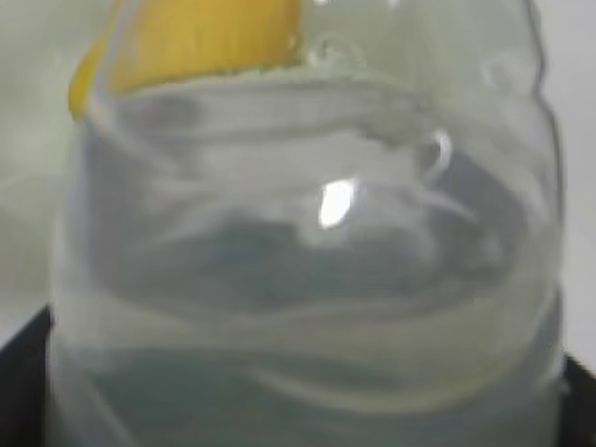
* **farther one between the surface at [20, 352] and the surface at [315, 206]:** The surface at [315, 206]
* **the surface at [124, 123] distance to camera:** 247 mm
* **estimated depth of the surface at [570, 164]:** 279 mm
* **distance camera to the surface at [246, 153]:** 247 mm
